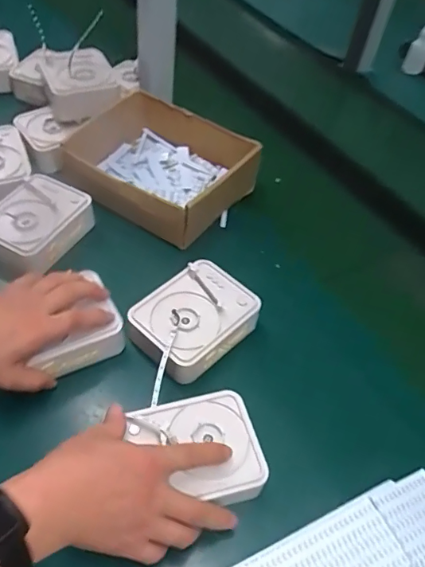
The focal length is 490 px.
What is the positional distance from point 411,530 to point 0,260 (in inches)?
21.07

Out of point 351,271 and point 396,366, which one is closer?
point 396,366

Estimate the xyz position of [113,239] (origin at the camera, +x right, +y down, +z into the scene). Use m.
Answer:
(-0.134, -0.057, 0.662)

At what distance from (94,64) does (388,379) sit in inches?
23.28

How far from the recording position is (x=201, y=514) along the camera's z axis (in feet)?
1.230

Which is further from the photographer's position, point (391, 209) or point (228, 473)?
point (391, 209)

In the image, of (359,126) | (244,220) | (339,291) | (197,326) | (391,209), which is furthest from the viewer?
(359,126)

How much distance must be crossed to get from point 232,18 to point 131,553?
1185 millimetres

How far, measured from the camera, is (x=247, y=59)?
1231 millimetres

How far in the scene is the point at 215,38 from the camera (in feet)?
4.202

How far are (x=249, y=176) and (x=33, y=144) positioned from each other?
0.303 m

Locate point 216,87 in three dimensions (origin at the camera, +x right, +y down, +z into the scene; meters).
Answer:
(0.005, -0.358, 0.969)

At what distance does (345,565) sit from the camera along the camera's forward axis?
0.404 meters

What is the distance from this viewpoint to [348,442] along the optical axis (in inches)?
21.98

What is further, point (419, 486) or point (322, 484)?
point (322, 484)

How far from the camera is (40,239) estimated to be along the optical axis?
1.913 ft

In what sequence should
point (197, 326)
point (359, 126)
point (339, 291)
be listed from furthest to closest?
point (359, 126)
point (339, 291)
point (197, 326)

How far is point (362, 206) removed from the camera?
0.766m

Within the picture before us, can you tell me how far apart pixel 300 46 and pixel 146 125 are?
19.65 inches

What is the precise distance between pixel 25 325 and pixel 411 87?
0.893 m

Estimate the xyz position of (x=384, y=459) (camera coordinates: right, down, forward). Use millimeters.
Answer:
(194, 201, 548)

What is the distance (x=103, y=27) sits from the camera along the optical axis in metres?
1.105

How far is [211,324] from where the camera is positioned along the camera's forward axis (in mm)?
519
